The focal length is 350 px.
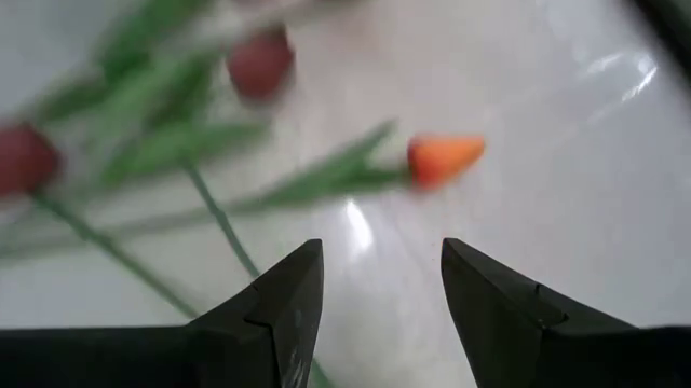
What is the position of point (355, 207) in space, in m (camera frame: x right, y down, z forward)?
(0.003, 0.007, 0.225)

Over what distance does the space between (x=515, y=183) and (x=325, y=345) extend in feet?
0.546

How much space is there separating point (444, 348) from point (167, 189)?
0.642 ft

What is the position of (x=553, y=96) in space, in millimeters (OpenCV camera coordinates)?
(155, -76, 264)

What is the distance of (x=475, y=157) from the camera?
21.9 centimetres

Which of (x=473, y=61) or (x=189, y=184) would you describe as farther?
(x=473, y=61)

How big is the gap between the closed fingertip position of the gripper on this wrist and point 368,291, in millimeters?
112

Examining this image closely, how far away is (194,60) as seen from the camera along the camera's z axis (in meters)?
0.224

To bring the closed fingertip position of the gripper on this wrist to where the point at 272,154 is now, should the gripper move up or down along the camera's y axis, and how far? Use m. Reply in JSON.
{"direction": "up", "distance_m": 0.046}

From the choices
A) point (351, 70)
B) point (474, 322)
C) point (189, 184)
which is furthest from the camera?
point (351, 70)

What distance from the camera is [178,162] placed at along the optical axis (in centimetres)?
21.8

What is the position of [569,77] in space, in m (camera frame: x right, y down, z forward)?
(0.171, -0.093, 0.270)

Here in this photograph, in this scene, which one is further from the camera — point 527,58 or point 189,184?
point 527,58

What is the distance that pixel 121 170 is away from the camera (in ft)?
0.700

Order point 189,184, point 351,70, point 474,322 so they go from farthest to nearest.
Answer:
point 351,70 → point 189,184 → point 474,322

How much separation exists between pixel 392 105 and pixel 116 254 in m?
0.199

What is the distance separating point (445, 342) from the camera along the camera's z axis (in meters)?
0.212

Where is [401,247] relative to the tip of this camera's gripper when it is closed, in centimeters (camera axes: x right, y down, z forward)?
(2.2, 1.4, 11.3)

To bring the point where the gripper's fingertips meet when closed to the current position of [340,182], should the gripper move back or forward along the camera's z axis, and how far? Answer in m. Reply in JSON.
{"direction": "forward", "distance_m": 0.114}

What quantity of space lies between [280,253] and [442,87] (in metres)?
0.164

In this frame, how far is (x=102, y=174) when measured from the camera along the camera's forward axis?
21.2 cm

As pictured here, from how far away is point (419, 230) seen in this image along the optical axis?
0.227 meters

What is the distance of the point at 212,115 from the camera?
0.229 m

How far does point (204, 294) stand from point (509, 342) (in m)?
0.180

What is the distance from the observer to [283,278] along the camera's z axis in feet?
0.247

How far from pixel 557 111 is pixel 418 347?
20.1cm
